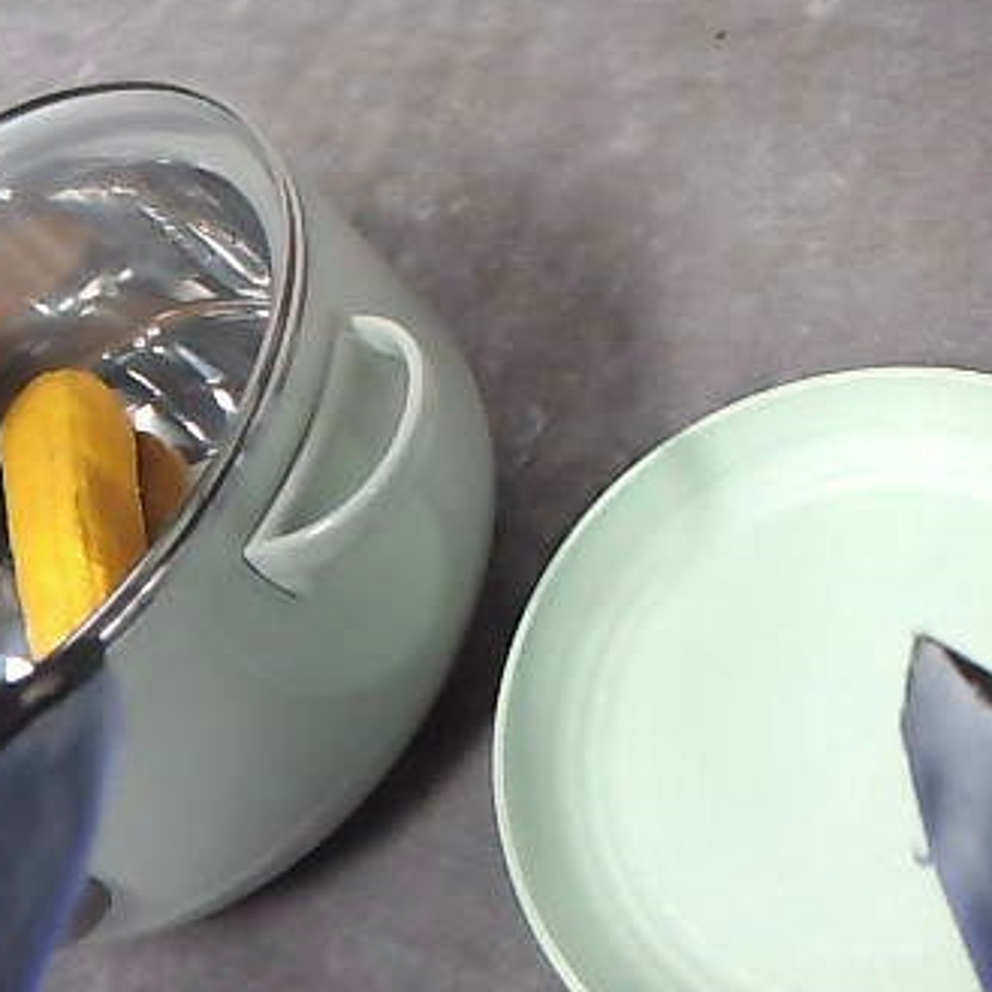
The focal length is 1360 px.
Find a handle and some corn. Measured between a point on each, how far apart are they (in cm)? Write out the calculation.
Handle: at (290, 556), depth ≈ 32.9 cm
Corn: at (70, 465), depth ≈ 43.1 cm
Offset across the image ≈ 8.8 cm
Depth offset = 43.1 − 32.9 = 10.2 cm
Distance = √(offset across the image² + depth offset²) = √(8.8² + 10.2²) = 13.5 cm
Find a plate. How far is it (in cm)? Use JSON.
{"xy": [707, 806], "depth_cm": 37.0}
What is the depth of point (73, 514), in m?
0.420
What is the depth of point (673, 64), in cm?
54.6
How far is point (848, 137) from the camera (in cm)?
48.4
